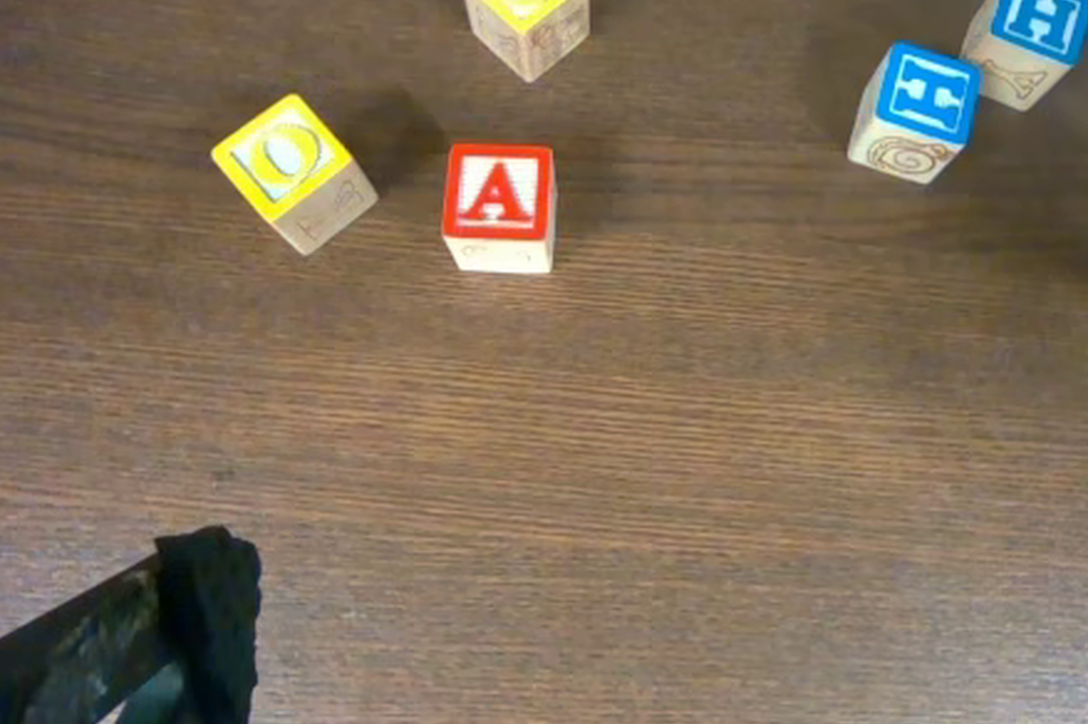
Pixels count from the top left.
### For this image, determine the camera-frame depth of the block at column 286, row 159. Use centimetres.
The distance between the lens and the block at column 286, row 159 is 23.5 cm.

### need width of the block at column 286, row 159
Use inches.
The width across the block at column 286, row 159 works out to 1.6 in.

